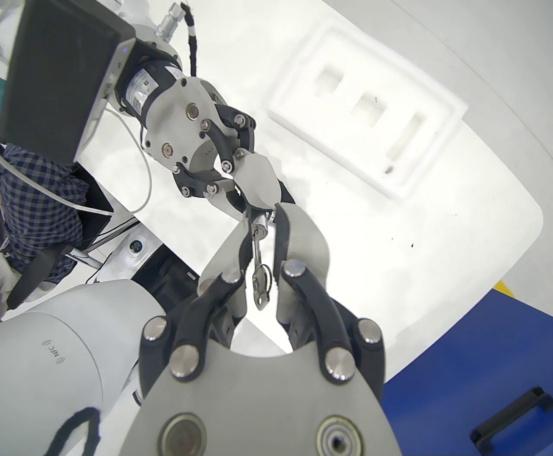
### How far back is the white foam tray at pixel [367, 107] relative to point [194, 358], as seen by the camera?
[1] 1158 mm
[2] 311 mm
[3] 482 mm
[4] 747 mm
[2]

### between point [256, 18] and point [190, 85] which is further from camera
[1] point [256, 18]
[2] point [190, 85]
[1]

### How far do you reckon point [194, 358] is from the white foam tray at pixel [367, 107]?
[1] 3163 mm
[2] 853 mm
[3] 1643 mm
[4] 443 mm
[4]

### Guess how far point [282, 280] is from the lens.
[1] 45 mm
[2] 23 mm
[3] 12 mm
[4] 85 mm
[4]

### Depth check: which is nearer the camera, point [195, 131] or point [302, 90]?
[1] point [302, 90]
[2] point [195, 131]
[2]

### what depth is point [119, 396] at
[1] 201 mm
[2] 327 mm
[2]

